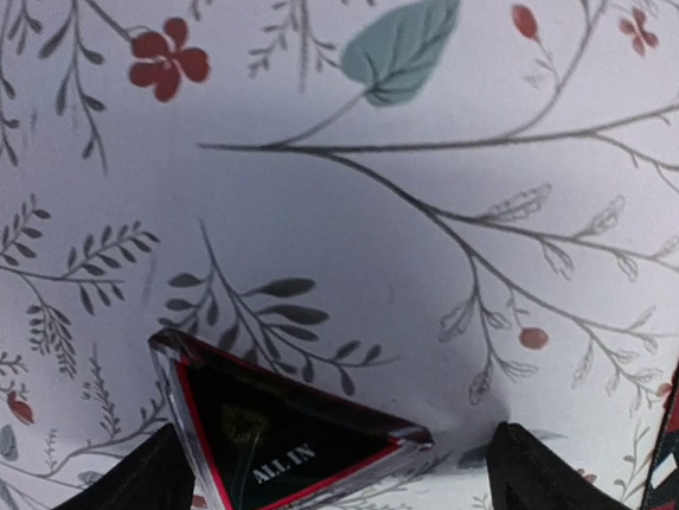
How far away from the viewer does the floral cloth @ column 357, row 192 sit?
Roughly 79 millimeters

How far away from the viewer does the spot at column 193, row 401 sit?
Roughly 85 millimeters

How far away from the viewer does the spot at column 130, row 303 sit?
Roughly 86 millimeters

